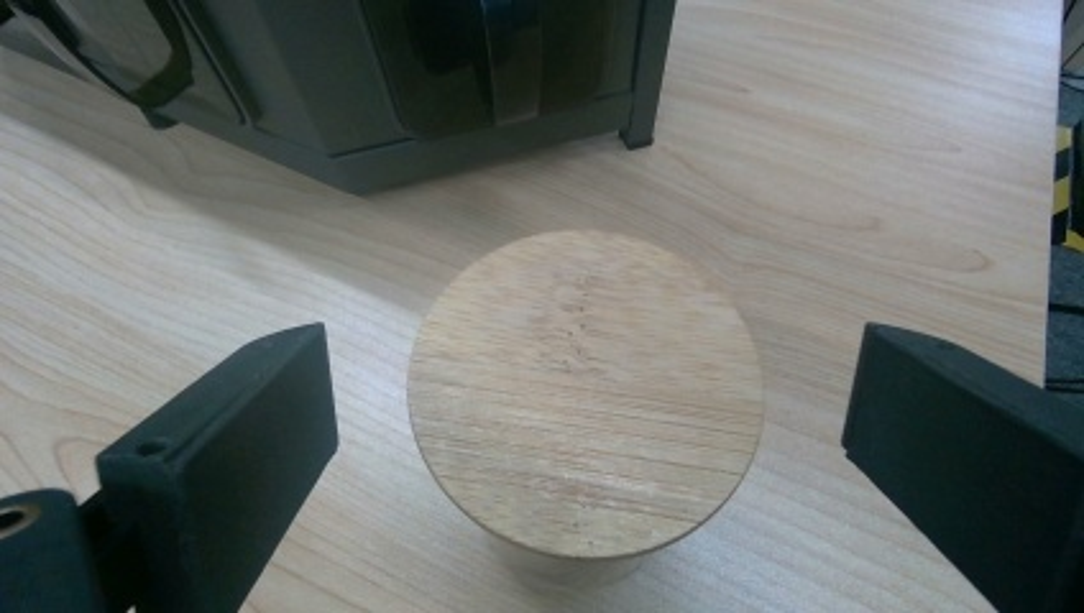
**Question:** Tell me how far into the scene the round wooden lid @ (586,389) sits, measured from the camera.
**Answer:** 98 millimeters.

**Question:** Would a 40 millimeters slot accommodate the round wooden lid @ (586,389) widthwise?
**Answer:** No.

